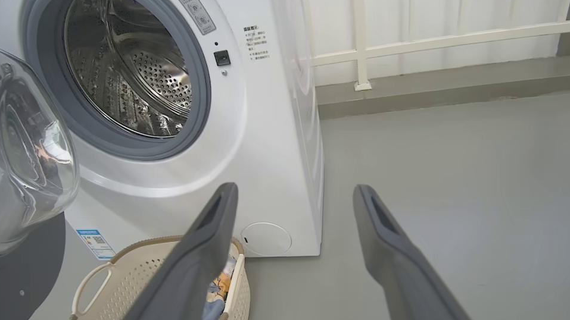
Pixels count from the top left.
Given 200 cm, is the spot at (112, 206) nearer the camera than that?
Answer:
Yes
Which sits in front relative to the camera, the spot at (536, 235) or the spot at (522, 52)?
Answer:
spot at (536, 235)
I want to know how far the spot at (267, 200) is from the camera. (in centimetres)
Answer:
57
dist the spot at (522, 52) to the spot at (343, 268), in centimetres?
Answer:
124
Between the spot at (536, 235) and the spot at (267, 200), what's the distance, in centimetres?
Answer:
56
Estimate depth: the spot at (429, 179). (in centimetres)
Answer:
83
